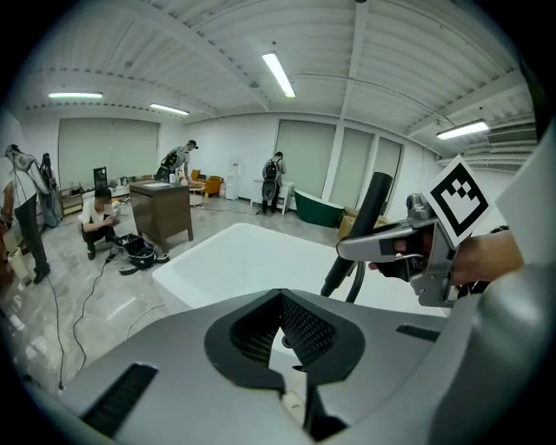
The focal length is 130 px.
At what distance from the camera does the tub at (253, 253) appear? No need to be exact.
Maybe 1.0 m.
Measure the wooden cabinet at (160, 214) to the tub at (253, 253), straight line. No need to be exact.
1.1 m
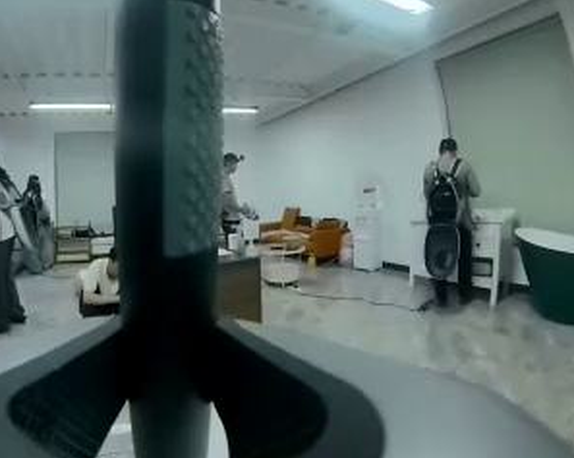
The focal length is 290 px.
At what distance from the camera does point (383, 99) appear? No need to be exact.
Maybe 4.1 m.
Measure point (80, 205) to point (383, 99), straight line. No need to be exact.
5.6 m
